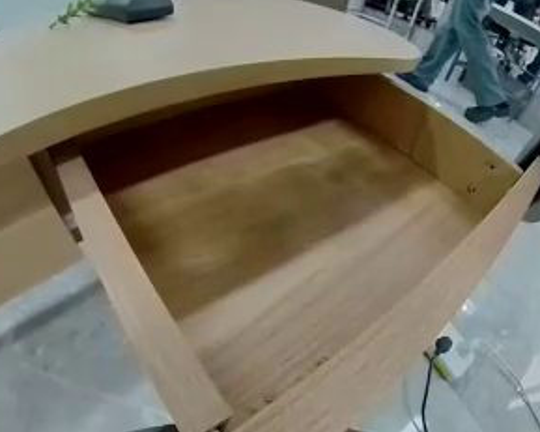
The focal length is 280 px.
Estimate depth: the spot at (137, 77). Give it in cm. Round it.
13 cm
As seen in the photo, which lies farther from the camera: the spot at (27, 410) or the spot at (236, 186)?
The spot at (27, 410)
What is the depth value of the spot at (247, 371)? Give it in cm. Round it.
12 cm
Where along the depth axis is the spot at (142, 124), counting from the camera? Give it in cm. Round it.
22 cm
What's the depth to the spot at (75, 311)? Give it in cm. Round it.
45 cm
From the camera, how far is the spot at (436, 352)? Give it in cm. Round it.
48 cm
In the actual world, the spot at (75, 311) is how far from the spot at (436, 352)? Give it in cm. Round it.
73 cm
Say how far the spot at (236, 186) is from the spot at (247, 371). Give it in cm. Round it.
12 cm
